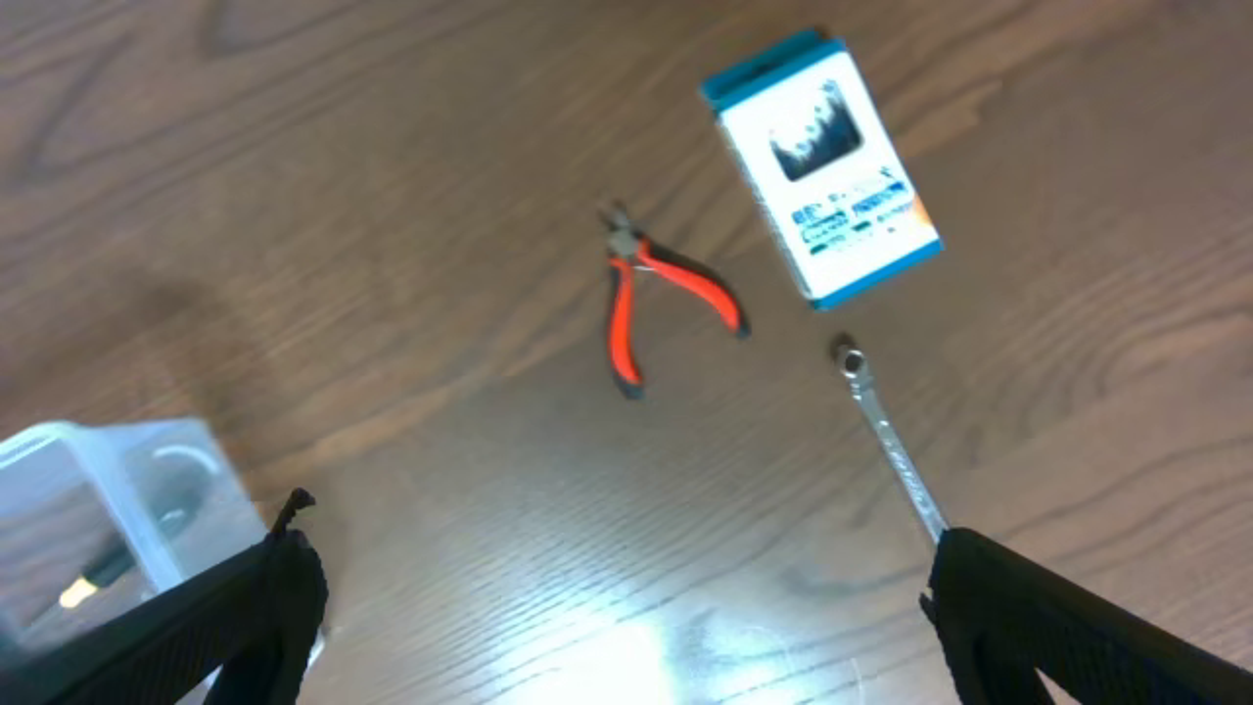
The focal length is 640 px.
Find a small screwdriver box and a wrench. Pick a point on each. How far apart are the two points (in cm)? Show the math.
Small screwdriver box: at (789, 98), depth ≈ 34.9 cm
Wrench: at (850, 359), depth ≈ 36.9 cm
Gap in the image plane ≈ 14.9 cm
Depth gap = 36.9 - 34.9 = 2.0 cm
Total distance = √(gap in the image plane² + depth gap²) = √(14.9² + 2.0²) = 15.0 cm
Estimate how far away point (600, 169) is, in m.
0.372
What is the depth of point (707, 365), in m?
0.375
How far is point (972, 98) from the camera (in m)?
0.368
